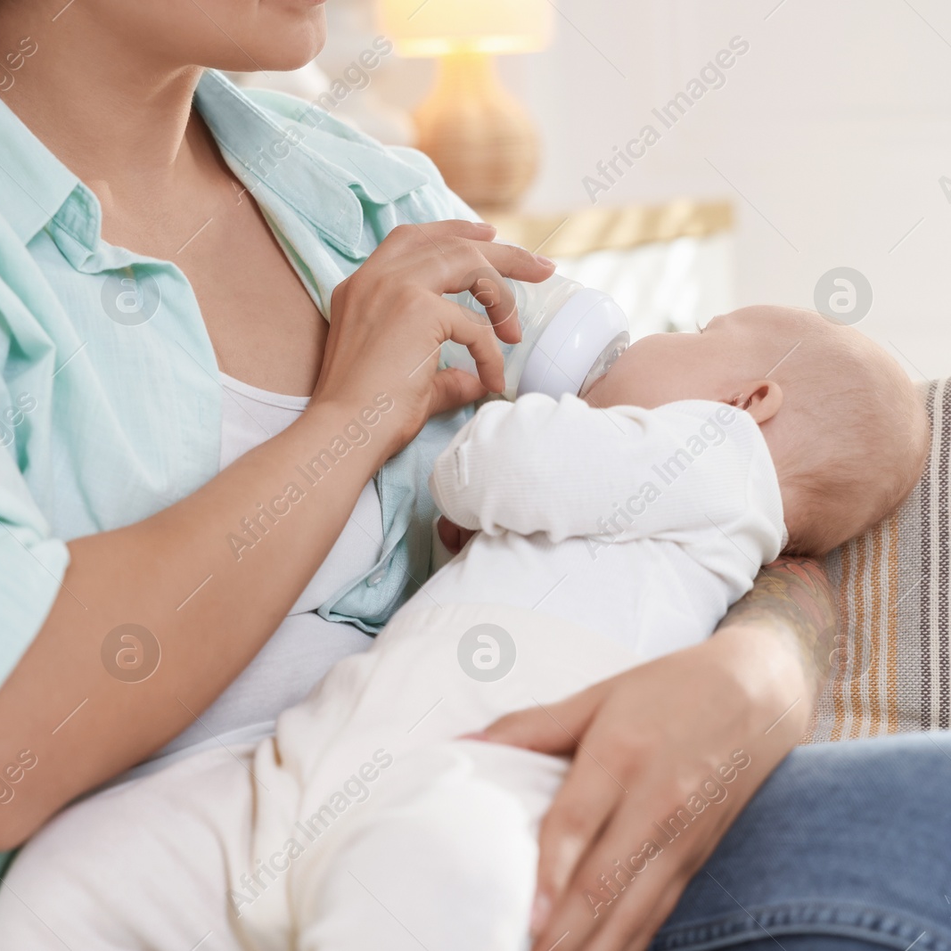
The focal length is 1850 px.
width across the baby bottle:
0.055 m
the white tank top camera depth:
0.803 m
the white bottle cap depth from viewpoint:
0.877 m
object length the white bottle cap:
0.058 m
